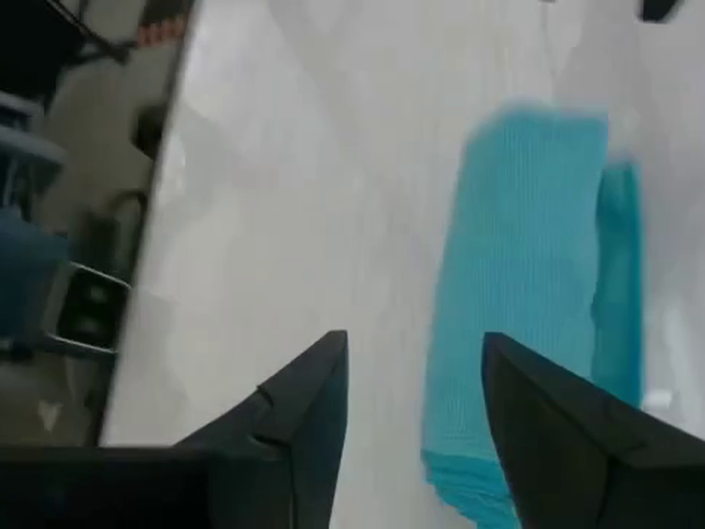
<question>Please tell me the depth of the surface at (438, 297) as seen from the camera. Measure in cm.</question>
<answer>19.3</answer>
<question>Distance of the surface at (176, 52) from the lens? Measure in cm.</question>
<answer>38.4</answer>
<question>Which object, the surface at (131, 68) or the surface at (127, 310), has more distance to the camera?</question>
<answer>surface at (131, 68)</answer>
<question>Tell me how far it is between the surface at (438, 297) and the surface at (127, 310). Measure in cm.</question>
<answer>19.5</answer>
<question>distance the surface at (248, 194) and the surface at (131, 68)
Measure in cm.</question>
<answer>191.4</answer>
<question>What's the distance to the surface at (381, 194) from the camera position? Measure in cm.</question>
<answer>25.9</answer>
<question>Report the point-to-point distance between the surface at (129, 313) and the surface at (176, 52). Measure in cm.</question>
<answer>22.0</answer>
